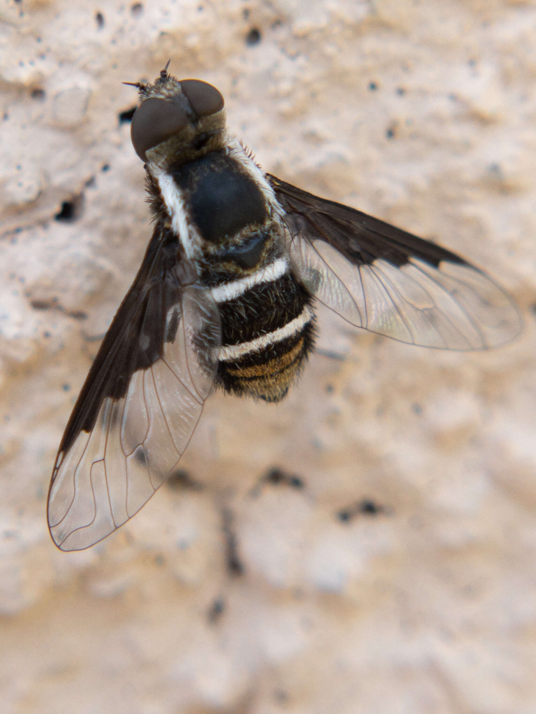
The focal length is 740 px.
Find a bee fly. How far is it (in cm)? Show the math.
Pixel: (237, 305)
Opposite edges: (48, 509), (359, 213)
Size in pixels = √((359 - 48)² + (509 - 213)²) = 429 px
True size ≈ 1.2 cm
Depth = focal length × true size / size in pixels = 740 × 1.2 / 429 = 2.1 cm
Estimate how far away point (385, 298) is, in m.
0.023
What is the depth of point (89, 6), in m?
0.022
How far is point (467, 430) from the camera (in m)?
0.026
